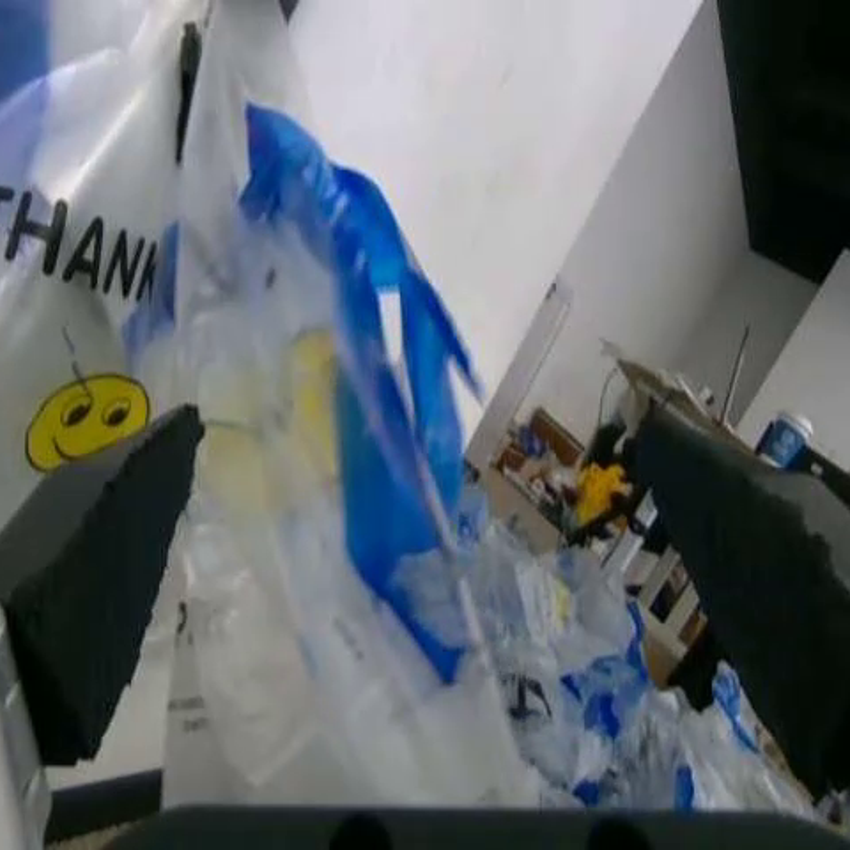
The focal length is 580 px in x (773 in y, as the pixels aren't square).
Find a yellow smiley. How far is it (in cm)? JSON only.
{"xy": [94, 411], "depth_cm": 36.5}
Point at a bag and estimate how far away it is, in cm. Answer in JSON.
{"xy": [7, 349], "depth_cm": 30.1}
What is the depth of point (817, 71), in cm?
405.8
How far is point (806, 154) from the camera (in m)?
4.515
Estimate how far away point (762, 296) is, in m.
5.167
